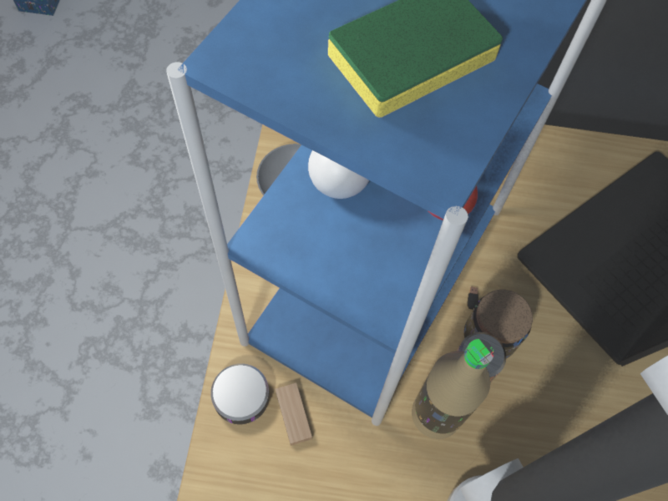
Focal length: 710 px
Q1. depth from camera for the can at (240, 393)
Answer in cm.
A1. Estimated at 103.4 centimetres.

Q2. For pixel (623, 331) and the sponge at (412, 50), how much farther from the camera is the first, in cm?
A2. It's 60.4 centimetres deeper.

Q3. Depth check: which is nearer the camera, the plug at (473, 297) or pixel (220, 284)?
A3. Should be the plug at (473, 297).

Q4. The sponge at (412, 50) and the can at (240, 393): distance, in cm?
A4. Roughly 65.7 centimetres.

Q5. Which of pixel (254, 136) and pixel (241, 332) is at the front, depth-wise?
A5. Looks like pixel (241, 332).

